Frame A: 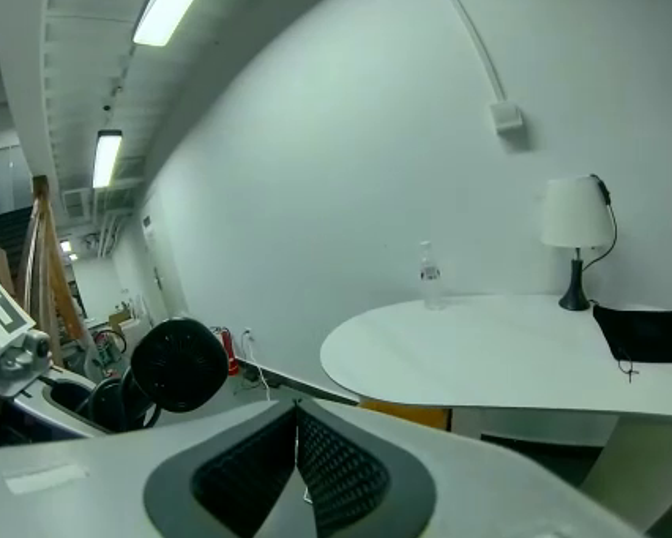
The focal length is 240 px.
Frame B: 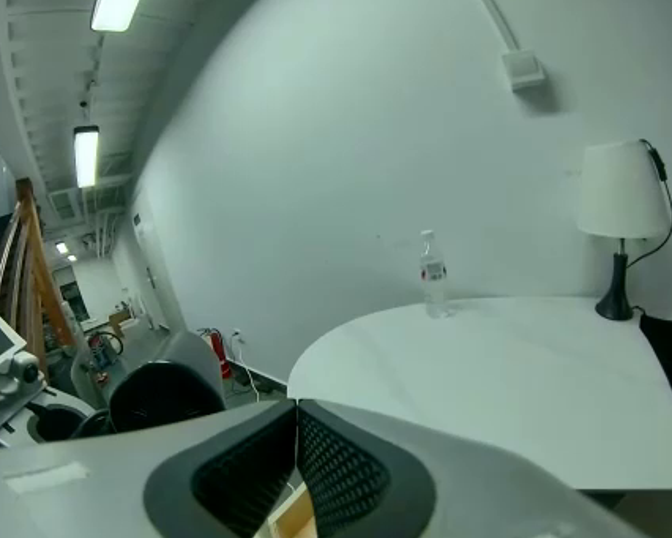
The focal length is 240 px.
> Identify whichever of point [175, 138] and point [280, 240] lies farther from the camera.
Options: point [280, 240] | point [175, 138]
point [175, 138]
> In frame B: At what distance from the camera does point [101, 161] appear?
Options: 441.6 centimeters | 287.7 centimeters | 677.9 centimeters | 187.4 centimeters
187.4 centimeters
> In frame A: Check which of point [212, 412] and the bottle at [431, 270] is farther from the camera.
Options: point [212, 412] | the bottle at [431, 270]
point [212, 412]
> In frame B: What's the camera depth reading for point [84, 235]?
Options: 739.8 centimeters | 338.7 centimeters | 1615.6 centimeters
338.7 centimeters
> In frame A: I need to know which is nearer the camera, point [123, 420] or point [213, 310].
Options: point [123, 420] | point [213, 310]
point [123, 420]
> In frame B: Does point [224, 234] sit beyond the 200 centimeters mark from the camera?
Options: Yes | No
No
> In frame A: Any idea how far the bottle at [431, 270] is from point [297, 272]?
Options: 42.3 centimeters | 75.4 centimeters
75.4 centimeters
